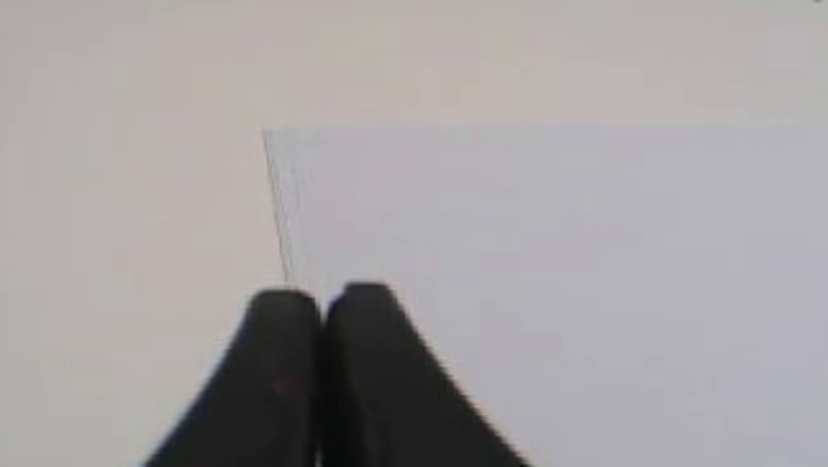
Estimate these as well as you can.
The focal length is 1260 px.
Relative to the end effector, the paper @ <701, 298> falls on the right.
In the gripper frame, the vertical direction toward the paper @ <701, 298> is down.
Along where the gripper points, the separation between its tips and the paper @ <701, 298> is 308 millimeters.
